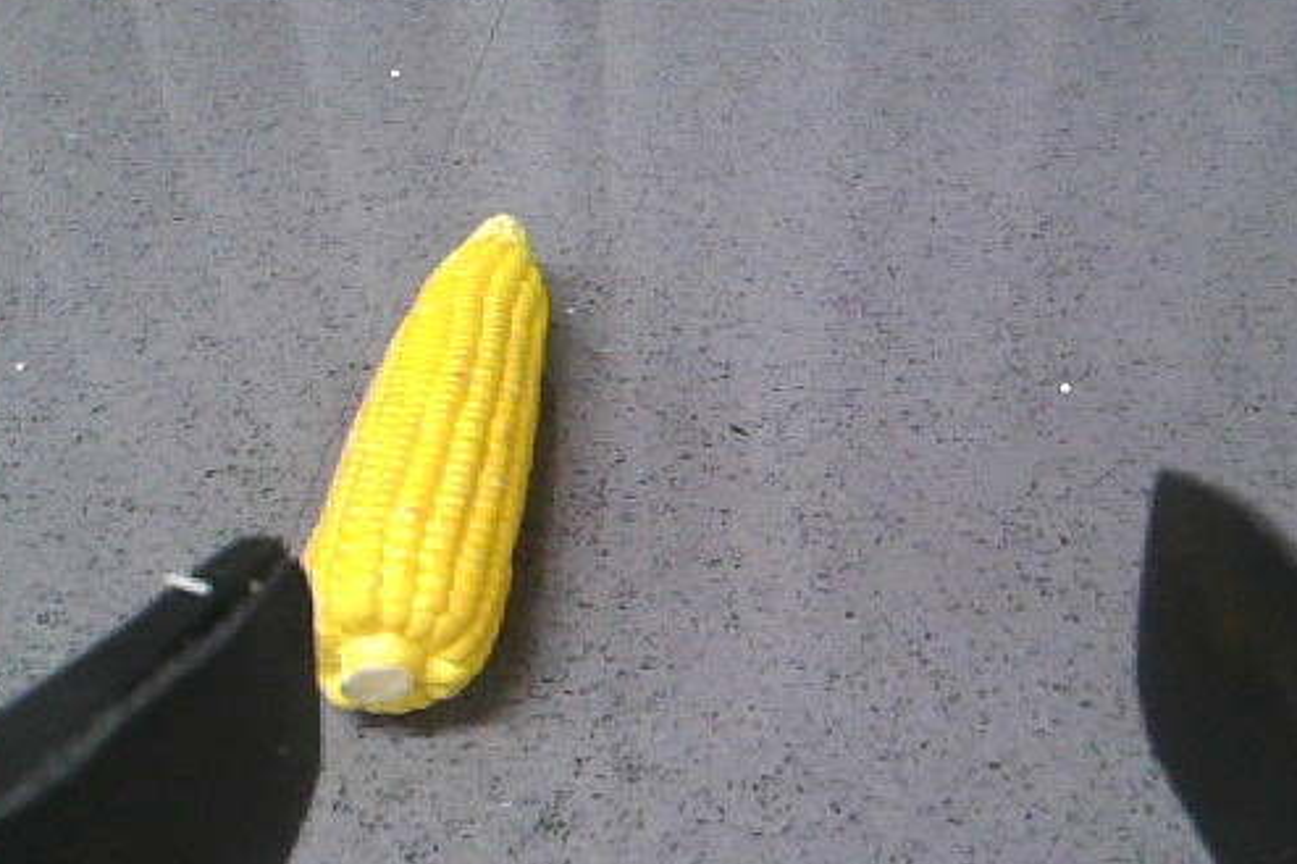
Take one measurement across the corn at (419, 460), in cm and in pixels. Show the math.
True size ~ 4.7 cm
Endpoints: (345, 447), (526, 480)
Size in the image = sqrt((526 - 345)**2 + (480 - 447)**2) = 184 px
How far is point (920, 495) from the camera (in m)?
0.37
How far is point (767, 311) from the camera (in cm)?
44.2
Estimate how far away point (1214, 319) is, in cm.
43.9
